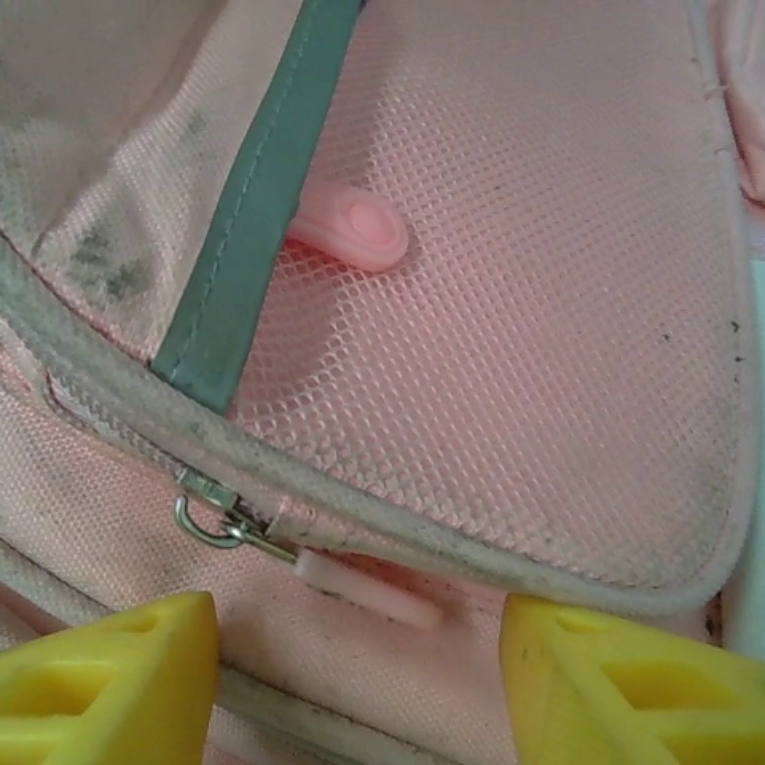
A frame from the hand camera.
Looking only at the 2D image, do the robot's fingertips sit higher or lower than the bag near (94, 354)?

lower

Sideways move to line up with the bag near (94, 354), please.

3.1 cm left

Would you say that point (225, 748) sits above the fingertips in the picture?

no

